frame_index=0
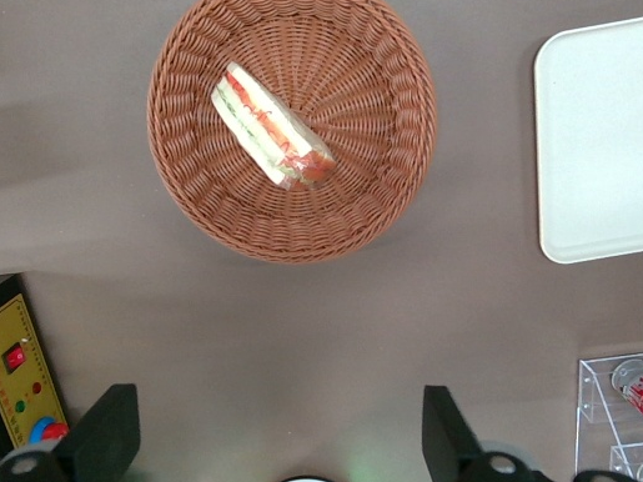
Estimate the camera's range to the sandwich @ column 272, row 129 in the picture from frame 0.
approx. 0.444 m

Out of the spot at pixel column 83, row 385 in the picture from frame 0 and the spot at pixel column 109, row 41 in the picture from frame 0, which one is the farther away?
the spot at pixel column 83, row 385 in the picture from frame 0

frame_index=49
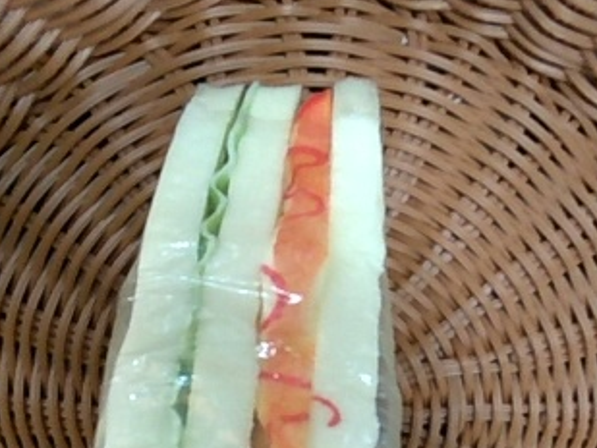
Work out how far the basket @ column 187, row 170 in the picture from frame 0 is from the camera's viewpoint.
approx. 0.527 m

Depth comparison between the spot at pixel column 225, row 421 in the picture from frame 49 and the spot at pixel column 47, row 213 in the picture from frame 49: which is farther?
the spot at pixel column 47, row 213 in the picture from frame 49

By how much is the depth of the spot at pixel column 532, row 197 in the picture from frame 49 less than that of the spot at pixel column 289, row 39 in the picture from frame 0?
0.296 m

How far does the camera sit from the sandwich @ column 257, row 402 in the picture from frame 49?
approx. 0.134 m

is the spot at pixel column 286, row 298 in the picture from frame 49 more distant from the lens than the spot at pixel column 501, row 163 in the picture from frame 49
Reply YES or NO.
NO

